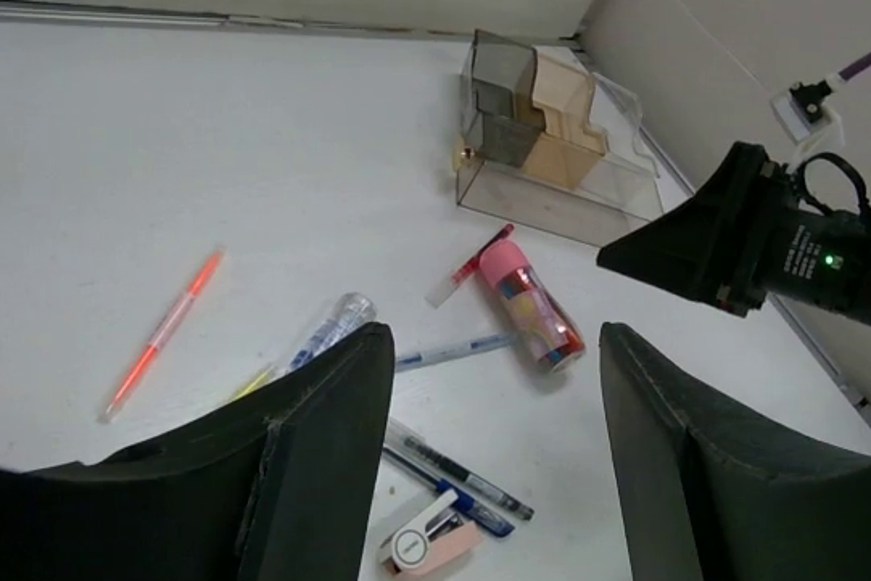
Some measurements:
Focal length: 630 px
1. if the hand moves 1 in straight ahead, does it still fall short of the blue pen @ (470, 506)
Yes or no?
Yes
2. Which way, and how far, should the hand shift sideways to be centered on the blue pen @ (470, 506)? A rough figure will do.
Approximately 1 in left.
